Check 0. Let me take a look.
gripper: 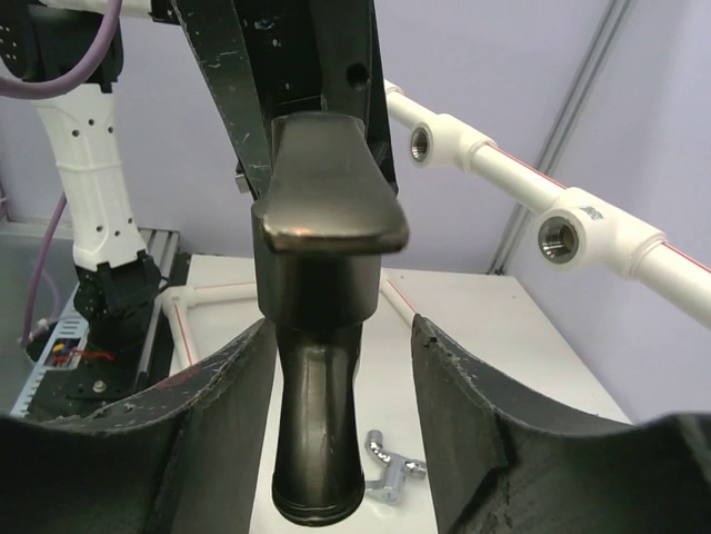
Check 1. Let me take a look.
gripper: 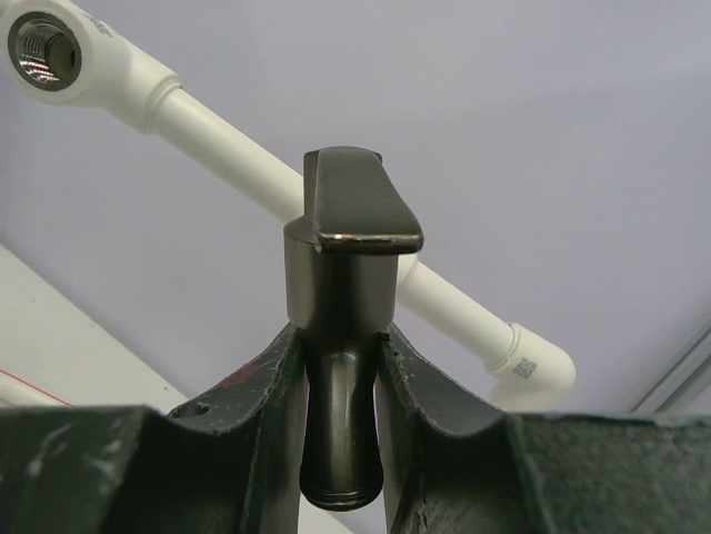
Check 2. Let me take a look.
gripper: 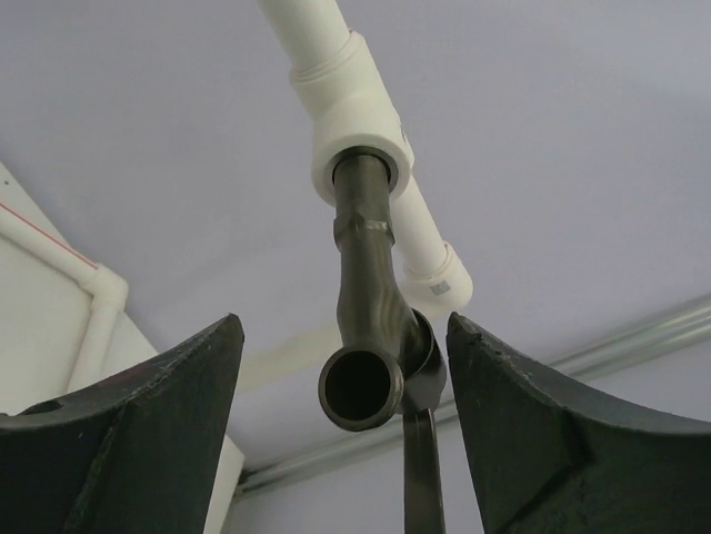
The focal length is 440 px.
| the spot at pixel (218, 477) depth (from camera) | 23 in. |
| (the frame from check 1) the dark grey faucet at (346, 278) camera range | 4 in. |
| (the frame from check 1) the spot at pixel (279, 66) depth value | 22 in. |
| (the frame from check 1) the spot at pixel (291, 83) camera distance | 22 in. |
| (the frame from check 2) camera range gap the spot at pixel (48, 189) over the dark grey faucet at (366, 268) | 14 in. |
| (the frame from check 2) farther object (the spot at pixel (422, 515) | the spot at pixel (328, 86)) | The spot at pixel (328, 86). |
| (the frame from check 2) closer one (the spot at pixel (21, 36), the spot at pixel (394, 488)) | The spot at pixel (21, 36). |
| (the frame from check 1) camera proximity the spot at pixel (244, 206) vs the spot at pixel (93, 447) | The spot at pixel (93, 447). |
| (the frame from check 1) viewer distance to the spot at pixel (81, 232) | 26 in. |
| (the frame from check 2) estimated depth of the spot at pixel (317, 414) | 24 in. |
